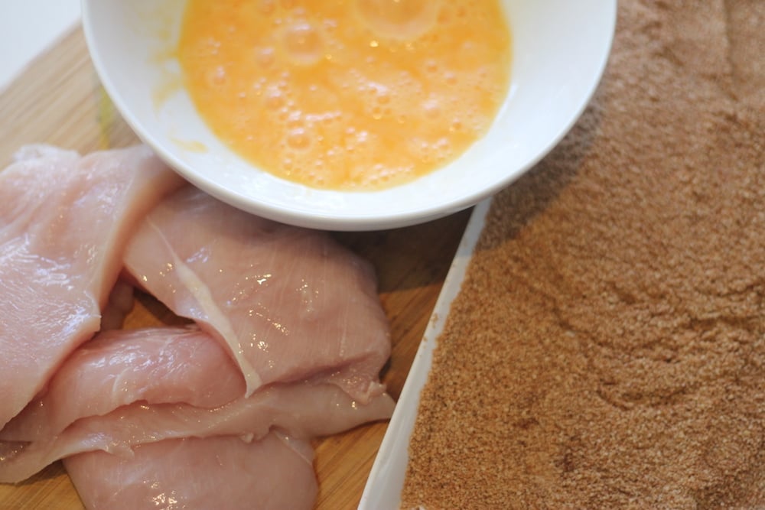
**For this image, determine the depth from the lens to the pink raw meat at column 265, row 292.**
Approx. 35.3 cm.

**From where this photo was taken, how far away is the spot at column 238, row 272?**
Approx. 35.4 cm.

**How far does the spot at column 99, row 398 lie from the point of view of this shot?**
Approx. 34.1 cm.

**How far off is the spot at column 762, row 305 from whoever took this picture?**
Approx. 35.0 cm.

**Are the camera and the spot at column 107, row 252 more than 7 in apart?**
Yes.

